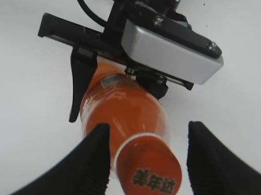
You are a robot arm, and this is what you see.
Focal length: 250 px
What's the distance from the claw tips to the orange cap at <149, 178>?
0.8 inches

